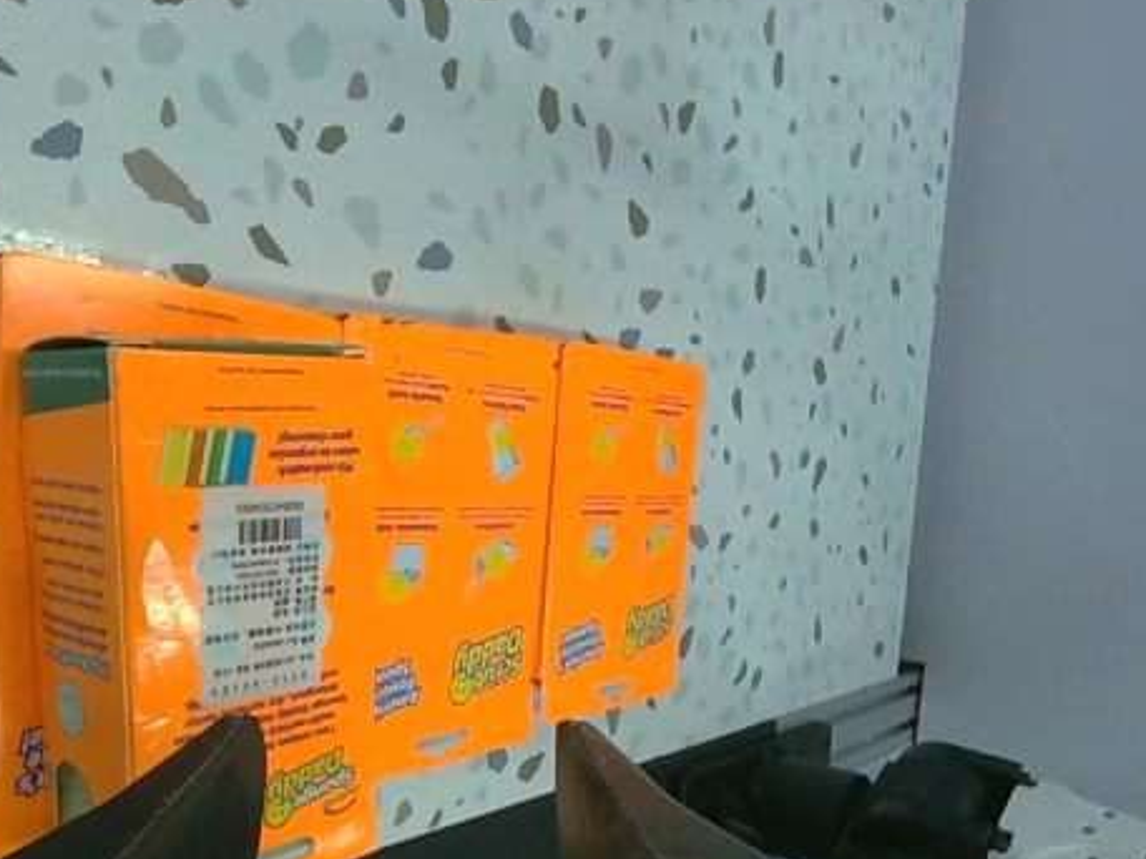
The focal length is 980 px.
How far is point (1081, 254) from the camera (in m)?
0.731
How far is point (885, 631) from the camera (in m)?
0.773
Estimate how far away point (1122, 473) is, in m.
0.721
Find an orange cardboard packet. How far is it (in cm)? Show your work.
Position in the image: (627, 403)
Edges: (609, 705), (632, 352)
Apparent size = sqrt((632 - 609)**2 + (705 - 352)**2) = 354 px
Actual size ~ 15.0 cm
Distance = focal length * actual size / apparent size = 980 * 15.0 / 354 = 41.5 cm
